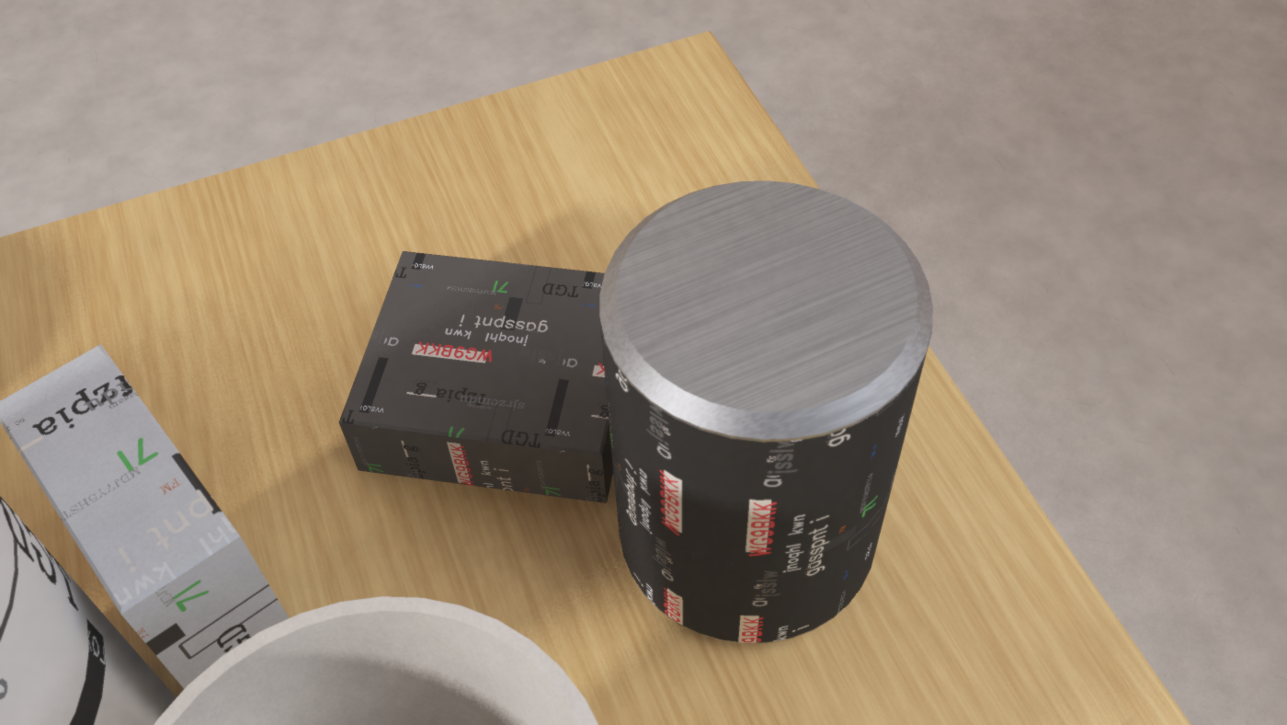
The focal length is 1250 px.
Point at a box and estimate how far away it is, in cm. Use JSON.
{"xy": [140, 514], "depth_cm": 26.9}
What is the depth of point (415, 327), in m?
0.38
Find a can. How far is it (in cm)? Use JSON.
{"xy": [758, 401], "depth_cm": 25.7}
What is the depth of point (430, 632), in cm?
24.5
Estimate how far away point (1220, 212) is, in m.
1.53
